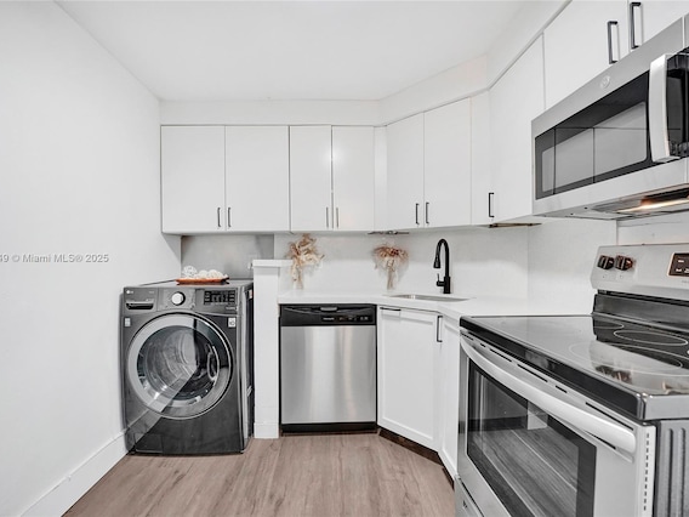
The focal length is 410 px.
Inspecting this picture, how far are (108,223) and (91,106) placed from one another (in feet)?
2.05

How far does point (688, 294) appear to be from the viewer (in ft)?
4.06

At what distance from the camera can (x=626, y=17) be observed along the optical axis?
122cm

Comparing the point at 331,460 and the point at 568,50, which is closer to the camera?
the point at 568,50

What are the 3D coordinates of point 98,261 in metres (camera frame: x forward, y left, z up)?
(2.19, 1.32, -0.02)

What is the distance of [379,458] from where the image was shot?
2406 millimetres

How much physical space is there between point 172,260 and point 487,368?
103 inches

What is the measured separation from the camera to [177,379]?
100 inches

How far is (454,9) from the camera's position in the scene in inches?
76.4

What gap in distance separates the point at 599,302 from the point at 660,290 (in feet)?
0.96

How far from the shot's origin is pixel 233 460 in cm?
241

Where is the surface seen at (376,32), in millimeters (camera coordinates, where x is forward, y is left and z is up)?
(2134, -167, 1178)

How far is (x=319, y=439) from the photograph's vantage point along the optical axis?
2.65m

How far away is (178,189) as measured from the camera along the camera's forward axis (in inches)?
118

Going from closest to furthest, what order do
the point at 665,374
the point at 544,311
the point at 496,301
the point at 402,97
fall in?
the point at 665,374 → the point at 544,311 → the point at 496,301 → the point at 402,97

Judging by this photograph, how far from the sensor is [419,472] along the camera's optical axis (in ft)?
7.41

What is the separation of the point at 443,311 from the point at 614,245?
0.83m

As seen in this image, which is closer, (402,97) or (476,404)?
(476,404)

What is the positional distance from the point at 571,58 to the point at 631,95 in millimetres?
585

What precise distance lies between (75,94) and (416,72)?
191 centimetres

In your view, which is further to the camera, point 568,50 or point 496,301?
point 496,301

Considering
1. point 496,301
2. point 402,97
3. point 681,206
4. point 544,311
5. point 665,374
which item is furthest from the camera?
point 402,97

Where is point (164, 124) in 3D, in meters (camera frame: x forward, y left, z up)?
(2.99, 1.32, 0.98)
